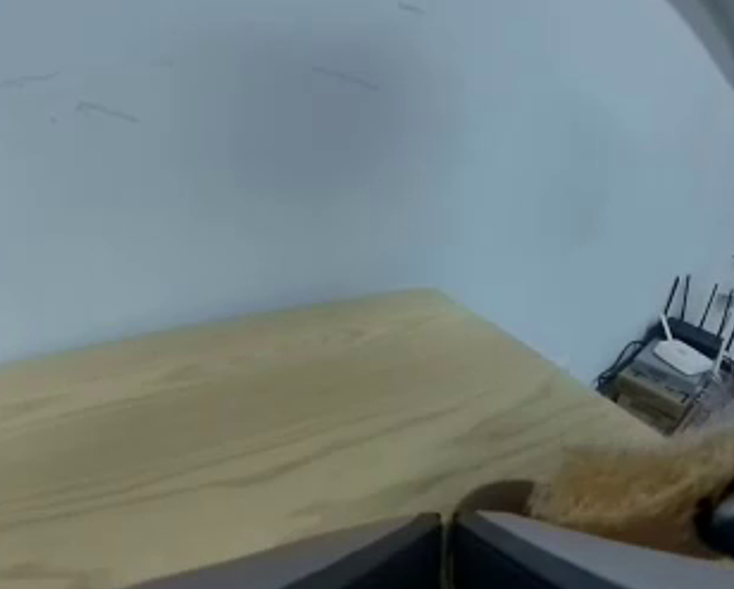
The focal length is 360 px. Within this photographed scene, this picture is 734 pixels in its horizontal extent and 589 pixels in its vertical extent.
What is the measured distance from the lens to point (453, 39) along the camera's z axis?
1.169 feet

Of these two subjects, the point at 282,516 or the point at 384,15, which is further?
the point at 384,15

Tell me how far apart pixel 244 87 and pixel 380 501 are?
1.108 ft

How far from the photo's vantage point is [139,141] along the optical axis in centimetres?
27.8

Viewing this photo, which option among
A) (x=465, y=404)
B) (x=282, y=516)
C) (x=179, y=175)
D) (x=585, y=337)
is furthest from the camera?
(x=585, y=337)

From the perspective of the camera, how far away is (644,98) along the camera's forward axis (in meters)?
0.53

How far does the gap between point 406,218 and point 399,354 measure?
0.18 meters

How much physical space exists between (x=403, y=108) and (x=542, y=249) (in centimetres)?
32.9

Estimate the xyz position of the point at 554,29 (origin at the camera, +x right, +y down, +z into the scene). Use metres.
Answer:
(0.239, -0.374, 0.398)

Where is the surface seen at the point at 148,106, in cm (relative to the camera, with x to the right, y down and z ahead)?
(-18.3, -15.6, 27.1)

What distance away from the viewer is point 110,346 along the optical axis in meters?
0.30

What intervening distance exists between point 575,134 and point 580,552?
23.51 inches

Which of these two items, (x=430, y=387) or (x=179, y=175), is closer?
(x=430, y=387)

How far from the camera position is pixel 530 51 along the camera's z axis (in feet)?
1.31

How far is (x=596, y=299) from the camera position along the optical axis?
68.6 centimetres

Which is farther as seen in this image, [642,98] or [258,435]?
[642,98]

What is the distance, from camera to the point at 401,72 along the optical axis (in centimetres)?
35.0

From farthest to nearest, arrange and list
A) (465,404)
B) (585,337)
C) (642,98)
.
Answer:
1. (585,337)
2. (642,98)
3. (465,404)

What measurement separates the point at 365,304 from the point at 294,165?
0.521 feet

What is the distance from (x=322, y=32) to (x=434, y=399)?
13.34 inches

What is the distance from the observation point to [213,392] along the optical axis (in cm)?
25.6

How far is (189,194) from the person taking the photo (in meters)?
0.31

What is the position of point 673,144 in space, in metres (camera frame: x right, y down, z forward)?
(0.683, -0.370, 0.623)
